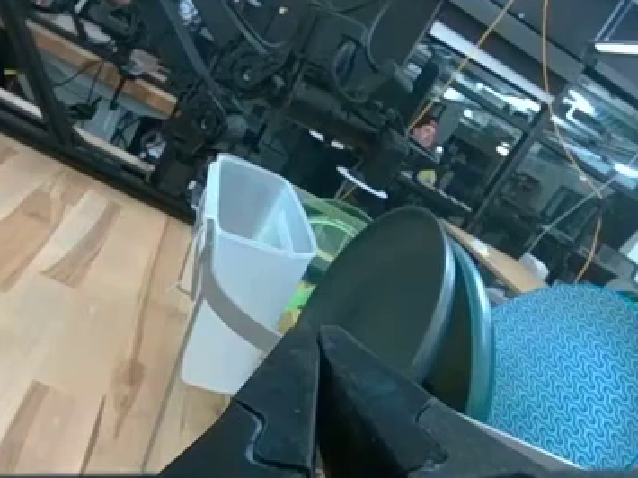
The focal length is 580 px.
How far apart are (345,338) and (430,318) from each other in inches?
9.75

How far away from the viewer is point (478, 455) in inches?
2.46

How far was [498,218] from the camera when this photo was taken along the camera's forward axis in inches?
173.94

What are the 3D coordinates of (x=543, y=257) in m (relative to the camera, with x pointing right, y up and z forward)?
(1.583, -0.137, 4.268)

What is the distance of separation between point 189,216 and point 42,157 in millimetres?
188

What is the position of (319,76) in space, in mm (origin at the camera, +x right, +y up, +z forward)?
(-2, 186, 677)

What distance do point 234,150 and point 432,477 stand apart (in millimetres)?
671

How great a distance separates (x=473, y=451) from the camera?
63 millimetres

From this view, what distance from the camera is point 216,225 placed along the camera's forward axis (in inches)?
11.56

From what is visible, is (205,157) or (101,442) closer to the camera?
(101,442)

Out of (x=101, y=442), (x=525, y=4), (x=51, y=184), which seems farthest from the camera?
(x=525, y=4)

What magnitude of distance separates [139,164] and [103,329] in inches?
17.18

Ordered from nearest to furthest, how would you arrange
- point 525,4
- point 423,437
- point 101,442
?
point 423,437 → point 101,442 → point 525,4

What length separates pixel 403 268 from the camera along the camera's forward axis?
0.398 metres

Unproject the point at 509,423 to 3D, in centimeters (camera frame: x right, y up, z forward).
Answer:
(14.4, -14.0, 45.0)

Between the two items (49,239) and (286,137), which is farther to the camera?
(286,137)

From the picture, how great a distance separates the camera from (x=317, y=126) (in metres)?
0.686

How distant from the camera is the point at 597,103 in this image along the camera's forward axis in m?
4.641

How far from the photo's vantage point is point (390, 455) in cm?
6.3

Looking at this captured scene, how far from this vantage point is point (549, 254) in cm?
422.1

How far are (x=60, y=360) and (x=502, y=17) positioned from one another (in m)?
4.664

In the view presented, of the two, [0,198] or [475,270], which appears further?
[0,198]

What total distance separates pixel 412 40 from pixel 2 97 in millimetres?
4106
